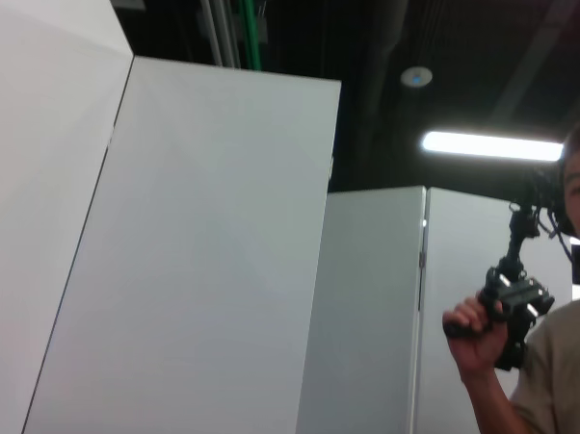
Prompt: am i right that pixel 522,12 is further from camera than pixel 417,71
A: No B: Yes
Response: A

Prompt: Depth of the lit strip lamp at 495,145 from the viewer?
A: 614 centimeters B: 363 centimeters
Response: B

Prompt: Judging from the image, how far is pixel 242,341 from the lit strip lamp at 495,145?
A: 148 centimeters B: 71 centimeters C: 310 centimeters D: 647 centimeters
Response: C

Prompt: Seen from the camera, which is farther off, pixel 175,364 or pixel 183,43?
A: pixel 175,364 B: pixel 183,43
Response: B

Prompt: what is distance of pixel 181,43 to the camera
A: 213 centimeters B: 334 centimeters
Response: B

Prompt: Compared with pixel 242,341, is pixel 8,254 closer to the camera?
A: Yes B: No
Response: A

